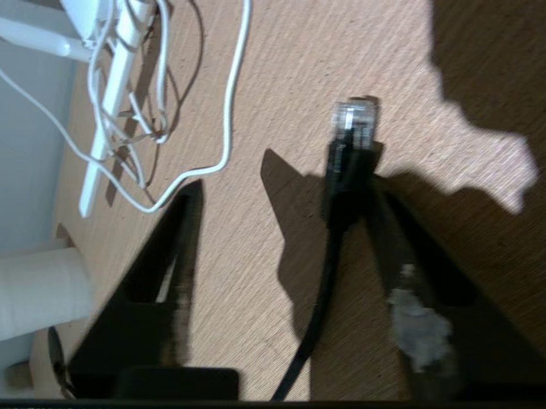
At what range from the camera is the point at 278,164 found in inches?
6.54

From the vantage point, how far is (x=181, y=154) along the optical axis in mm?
227

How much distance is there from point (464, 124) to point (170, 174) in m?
0.180

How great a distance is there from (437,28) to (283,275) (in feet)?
0.374

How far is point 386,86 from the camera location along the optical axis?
125 millimetres

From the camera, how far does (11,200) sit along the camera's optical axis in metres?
0.424

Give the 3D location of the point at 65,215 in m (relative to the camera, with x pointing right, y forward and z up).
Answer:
(-0.254, 0.437, -0.014)

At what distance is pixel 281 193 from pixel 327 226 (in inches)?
1.32

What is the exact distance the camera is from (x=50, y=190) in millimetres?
449

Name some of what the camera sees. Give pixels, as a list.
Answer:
- thick black ethernet cable (331, 258)

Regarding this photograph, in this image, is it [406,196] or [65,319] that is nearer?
[406,196]

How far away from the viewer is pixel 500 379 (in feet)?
0.223

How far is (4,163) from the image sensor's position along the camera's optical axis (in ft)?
1.269

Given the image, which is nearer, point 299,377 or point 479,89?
point 479,89

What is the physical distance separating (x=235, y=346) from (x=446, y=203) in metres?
0.144

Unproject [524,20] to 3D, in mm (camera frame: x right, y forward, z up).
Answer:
(64, 97, 47)

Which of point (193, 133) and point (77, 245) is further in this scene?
point (77, 245)

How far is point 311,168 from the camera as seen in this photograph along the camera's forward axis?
15.3cm
